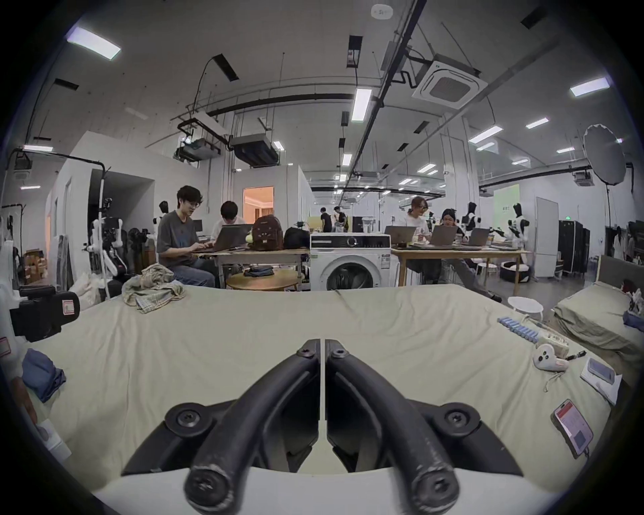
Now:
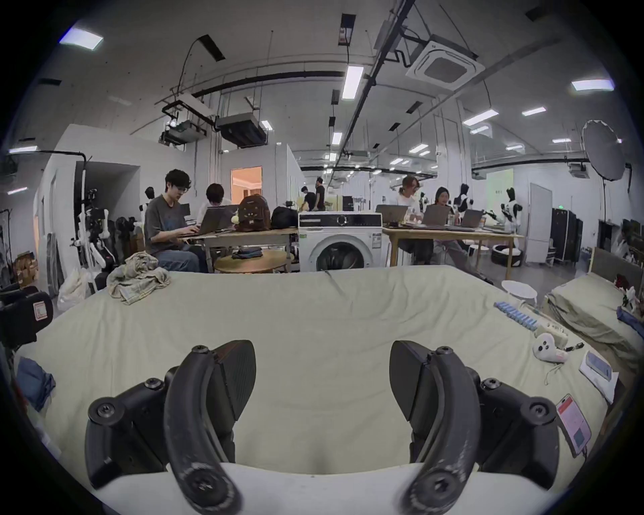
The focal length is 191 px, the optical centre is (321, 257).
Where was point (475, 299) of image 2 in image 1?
[479, 315]
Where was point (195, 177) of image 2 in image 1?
[207, 194]
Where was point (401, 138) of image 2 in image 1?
[409, 158]
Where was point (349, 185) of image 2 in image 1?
[359, 206]
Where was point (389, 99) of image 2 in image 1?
[396, 119]
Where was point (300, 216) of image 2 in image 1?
[312, 237]
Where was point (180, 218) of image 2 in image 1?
[192, 234]
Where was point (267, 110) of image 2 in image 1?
[279, 131]
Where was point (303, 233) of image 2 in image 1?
[314, 254]
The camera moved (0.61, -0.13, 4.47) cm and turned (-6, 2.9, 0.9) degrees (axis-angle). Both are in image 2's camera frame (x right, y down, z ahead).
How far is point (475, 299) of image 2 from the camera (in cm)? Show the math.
Match in image 1: (479, 315)
Lens distortion: too large to triangulate
Estimated depth ≈ 54.4 cm
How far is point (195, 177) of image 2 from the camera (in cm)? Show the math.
Match in image 1: (207, 194)
Lens distortion: too large to triangulate
Estimated depth ≈ 475.3 cm
